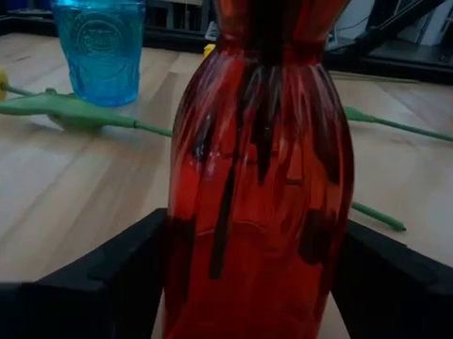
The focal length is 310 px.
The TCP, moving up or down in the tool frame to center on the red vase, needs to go three centimetres up.
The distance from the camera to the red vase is seven centimetres.
